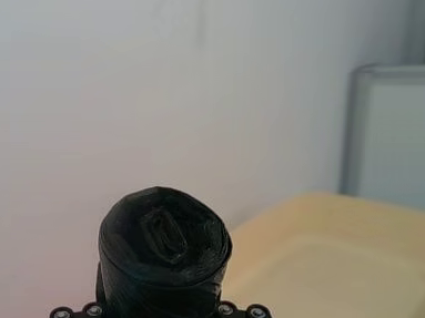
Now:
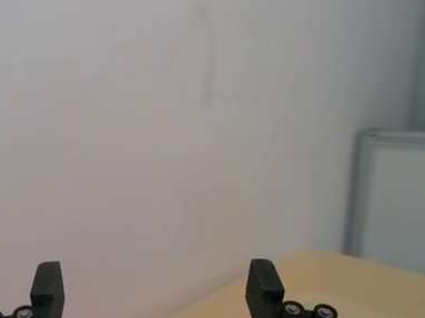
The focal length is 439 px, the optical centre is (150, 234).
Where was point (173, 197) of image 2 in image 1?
[239, 119]
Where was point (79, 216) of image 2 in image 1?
[151, 137]
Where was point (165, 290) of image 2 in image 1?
[228, 213]
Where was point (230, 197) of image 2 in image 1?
[293, 120]
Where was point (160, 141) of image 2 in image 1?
[228, 60]
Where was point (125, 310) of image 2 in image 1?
hidden
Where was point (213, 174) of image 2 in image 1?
[278, 95]
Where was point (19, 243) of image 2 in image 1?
[98, 162]
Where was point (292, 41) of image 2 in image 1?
out of view
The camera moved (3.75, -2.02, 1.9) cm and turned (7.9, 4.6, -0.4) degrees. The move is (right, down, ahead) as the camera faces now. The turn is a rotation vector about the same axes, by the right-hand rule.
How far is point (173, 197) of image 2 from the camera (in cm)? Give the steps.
Match in image 1: (239, 119)
Lens distortion: small
Without the rotation = (239, 119) rotated by (-7.9, -4.6, 0.4) degrees = (202, 183)
Disparity in x = 202 − 173 = 29 px
Pixels from centre = 202 − 150 = 52 px
Depth = (focal length × move right − pixels from centre × move ahead) ÷ disparity = (439 × 3.75 − 52 × 1.9) ÷ 29 = (1646.25 − 98.8) ÷ 29 = 1547.45 ÷ 29 = 53.4 cm
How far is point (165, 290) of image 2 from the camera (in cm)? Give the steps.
Match in image 1: (228, 213)
Lens distortion: small
Without the rotation = (228, 213) rotated by (-7.9, -4.6, 0.4) degrees = (192, 274)
Disparity in x = 192 − 165 = 27 px
Pixels from centre = 192 − 150 = 42 px
Depth = (focal length × move right − pixels from centre × move ahead) ÷ disparity = (439 × 3.75 − 42 × 1.9) ÷ 27 = (1646.25 − 79.8) ÷ 27 = 1566.45 ÷ 27 = 58.0 cm
